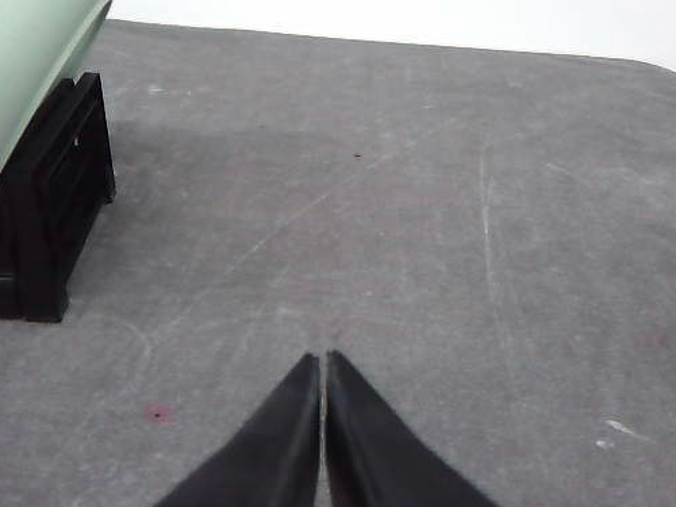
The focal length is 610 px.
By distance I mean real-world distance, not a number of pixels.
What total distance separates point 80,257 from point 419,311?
18.3 cm

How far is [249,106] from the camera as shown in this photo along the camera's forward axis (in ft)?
1.67

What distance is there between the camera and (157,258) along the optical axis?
0.33 metres

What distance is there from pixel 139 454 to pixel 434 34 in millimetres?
589

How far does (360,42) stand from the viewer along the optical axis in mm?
682

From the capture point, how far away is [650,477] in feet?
0.83

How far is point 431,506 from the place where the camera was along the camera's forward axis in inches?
2.87

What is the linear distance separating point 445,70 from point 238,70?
0.21 m

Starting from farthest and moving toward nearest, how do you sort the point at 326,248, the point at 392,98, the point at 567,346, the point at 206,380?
the point at 392,98 → the point at 326,248 → the point at 567,346 → the point at 206,380

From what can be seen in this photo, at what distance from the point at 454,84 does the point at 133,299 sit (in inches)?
16.31

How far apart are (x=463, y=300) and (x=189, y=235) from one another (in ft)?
0.52

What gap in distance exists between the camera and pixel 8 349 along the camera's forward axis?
10.64 inches

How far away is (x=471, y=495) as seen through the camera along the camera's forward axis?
0.08 m

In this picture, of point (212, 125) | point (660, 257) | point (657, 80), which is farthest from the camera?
point (657, 80)

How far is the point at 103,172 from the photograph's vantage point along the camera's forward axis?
36.1cm

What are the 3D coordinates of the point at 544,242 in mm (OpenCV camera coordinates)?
(128, -7, 385)

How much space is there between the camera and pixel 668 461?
260 mm

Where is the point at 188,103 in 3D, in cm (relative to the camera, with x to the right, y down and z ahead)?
(-12.5, -12.6, 50.3)

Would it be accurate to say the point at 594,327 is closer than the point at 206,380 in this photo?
No

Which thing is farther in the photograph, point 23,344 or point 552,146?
point 552,146

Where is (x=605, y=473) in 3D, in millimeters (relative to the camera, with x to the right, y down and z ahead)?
(106, 88, 252)

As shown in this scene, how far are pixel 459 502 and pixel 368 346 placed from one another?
22.2cm

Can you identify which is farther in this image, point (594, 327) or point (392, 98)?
point (392, 98)
